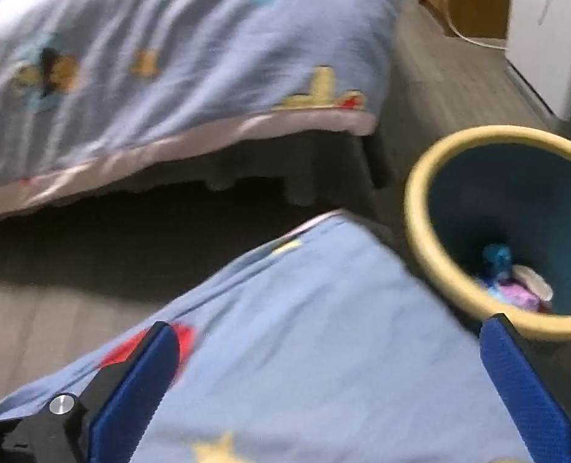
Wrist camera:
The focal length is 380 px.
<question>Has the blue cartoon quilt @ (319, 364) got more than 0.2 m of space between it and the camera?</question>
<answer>yes</answer>
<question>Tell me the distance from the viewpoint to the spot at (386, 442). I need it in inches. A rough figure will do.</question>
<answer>Depth: 9 in.</answer>
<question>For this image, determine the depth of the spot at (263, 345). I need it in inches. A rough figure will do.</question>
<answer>Roughly 12 in from the viewpoint.</answer>
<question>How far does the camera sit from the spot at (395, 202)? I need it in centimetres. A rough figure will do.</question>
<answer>Close to 64 cm.</answer>
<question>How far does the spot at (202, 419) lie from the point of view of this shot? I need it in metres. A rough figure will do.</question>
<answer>The depth is 0.26 m.</answer>
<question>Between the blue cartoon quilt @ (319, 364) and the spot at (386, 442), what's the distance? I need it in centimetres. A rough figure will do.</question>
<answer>The distance is about 8 cm.</answer>
